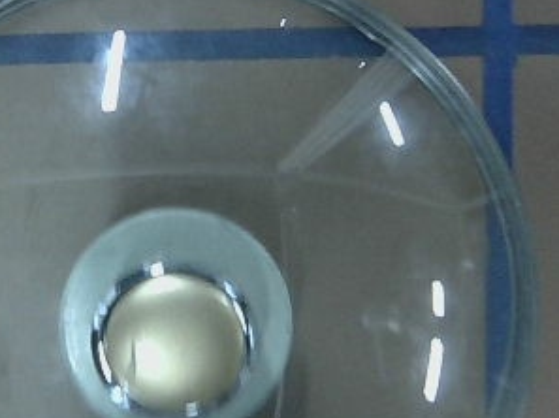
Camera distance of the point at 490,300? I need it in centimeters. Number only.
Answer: 30.6
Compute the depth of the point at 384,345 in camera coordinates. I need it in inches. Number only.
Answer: 11.9
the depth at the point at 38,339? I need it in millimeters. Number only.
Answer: 289
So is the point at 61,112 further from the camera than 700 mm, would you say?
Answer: no
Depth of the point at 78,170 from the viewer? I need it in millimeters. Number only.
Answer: 287
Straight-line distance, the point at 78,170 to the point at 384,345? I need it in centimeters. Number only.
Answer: 11.9
